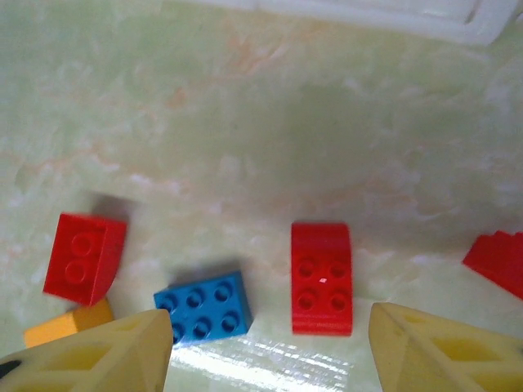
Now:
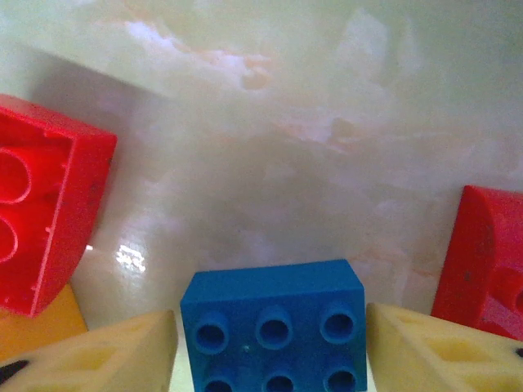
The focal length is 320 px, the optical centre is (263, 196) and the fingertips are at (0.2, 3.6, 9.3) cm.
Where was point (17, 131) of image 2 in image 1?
[86, 226]
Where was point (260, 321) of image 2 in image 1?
[186, 297]
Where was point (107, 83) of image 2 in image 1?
[123, 201]
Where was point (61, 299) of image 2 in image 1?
[102, 305]
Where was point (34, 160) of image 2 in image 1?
[92, 237]
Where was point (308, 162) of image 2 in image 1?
[213, 224]
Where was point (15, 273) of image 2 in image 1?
[84, 288]
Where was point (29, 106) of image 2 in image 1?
[90, 215]
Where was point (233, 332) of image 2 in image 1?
[175, 305]
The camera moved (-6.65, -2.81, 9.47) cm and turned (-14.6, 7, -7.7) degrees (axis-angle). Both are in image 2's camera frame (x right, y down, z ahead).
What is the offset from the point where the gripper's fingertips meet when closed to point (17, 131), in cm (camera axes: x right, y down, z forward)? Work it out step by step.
Same point in image 1: (86, 226)
Lens distortion: small
Without the rotation = (86, 226) rotated by (14.6, -7, 7.7) degrees = (30, 114)
Shift in y = 114 - 131 = -17 px
Pixels from centre = 114 - 196 = -82 px
Depth = (focal length * move down - pixels from centre * move ahead) / shift = (320 * (-2.81) - (-82) * 9.47) / (-17) = (-899.2 - (-776.54)) / (-17) = -122.66 / (-17) = 7.2 cm
Right of the camera = (x - centre x) * depth / focal length = (17 - 263) * 7.2 / 320 = -5.5 cm
Down from the camera = (y - centre y) * depth / focal length = (131 - 196) * 7.2 / 320 = -1.5 cm
Offset = (right, down, depth) - fingertips = (-5.5, -1.5, 7.2) - (0.2, 3.6, 9.3) = (-5.7, -5.1, -2.1) cm
If I closed now, would that point be between the fingertips? no
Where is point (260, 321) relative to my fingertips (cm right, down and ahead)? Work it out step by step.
Same point in image 1: (186, 297)
Lens distortion: small
Without the rotation = (186, 297) rotated by (14.6, -7, 7.7) degrees = (140, 201)
Shift in x = 140 - 260 = -120 px
Pixels from centre = 140 - 263 = -123 px
Depth = (focal length * move right - pixels from centre * move ahead) / shift = (320 * (-6.65) - (-123) * 9.47) / (-120) = (-2128 - (-1164.81)) / (-120) = -963.19 / (-120) = 8.0 cm
Right of the camera = (x - centre x) * depth / focal length = (260 - 263) * 8.0 / 320 = -0.1 cm
Down from the camera = (y - centre y) * depth / focal length = (321 - 196) * 8.0 / 320 = 3.1 cm
Offset = (right, down, depth) - fingertips = (-0.1, 3.1, 8.0) - (0.2, 3.6, 9.3) = (-0.3, -0.5, -1.3) cm
If I closed now, would that point be between the fingertips? yes
